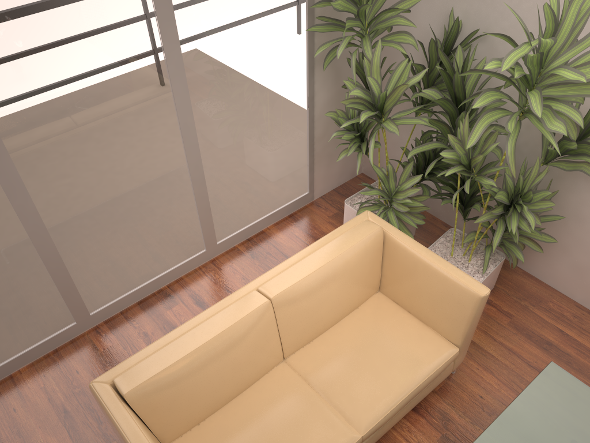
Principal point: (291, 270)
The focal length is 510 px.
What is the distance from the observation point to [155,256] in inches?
137

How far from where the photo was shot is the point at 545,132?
2257 millimetres

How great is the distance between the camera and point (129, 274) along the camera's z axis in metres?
3.41

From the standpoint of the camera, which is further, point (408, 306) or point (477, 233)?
point (477, 233)

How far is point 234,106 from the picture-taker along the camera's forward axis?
10.6 ft

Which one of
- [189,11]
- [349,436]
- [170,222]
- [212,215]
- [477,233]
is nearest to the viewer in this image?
[349,436]

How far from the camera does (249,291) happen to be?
258cm

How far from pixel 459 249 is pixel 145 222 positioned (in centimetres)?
210

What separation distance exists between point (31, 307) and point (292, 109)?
83.8 inches

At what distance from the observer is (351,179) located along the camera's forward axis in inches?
178

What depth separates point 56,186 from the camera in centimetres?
272

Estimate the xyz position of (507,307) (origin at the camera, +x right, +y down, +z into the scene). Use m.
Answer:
(1.48, 0.25, 3.47)

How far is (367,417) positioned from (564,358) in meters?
1.50

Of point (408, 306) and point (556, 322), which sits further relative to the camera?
point (556, 322)

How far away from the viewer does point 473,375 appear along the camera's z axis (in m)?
3.11

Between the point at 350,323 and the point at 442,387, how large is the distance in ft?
2.35

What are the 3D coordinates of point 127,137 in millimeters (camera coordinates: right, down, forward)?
(-915, -745, 2843)

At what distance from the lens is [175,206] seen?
335 centimetres

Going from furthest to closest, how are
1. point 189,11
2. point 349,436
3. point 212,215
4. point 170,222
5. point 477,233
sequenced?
point 212,215 > point 170,222 > point 477,233 > point 189,11 > point 349,436

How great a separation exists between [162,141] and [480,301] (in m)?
1.99

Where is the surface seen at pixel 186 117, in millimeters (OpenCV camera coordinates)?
(-619, -911, 3019)

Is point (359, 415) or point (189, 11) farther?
point (189, 11)

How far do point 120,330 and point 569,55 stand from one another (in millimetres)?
2957
